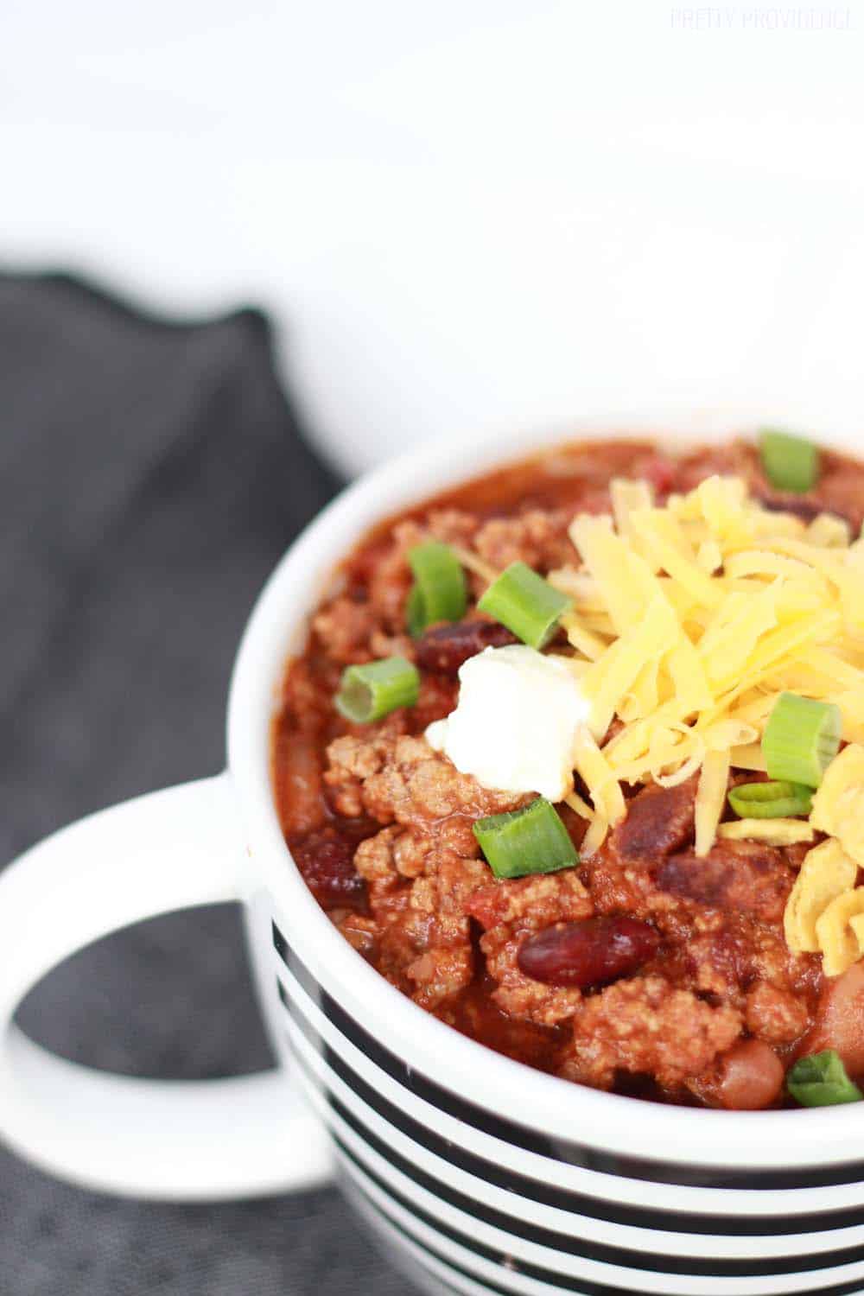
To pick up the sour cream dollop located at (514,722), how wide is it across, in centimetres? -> About 1.9 centimetres.
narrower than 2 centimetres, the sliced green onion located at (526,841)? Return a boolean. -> True
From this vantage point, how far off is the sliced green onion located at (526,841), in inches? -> About 9.3 inches.
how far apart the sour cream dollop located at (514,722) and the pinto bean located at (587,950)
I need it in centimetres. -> About 2.8 centimetres.
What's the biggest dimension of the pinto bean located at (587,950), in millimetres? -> About 16 millimetres.
